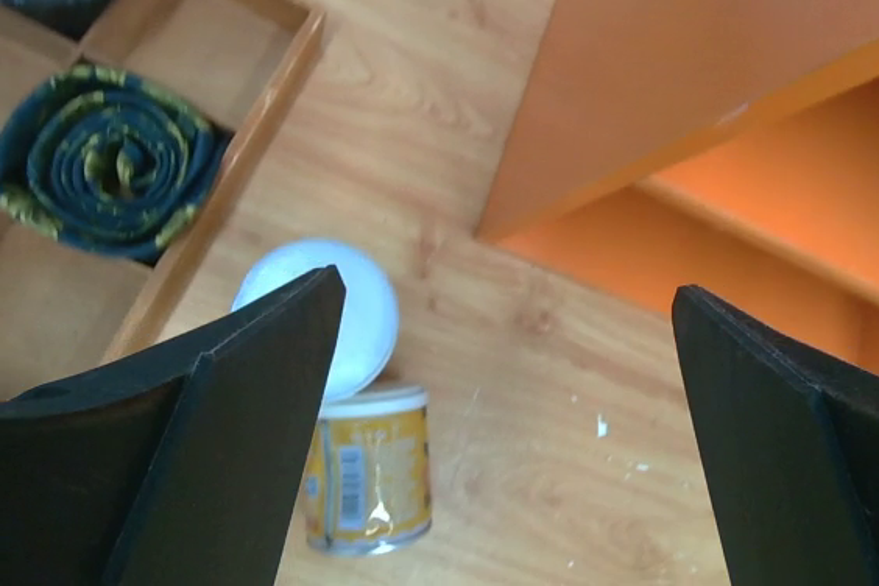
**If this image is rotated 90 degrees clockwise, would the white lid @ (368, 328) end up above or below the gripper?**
Above.

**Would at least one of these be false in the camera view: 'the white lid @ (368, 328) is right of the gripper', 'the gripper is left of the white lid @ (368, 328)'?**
Yes.

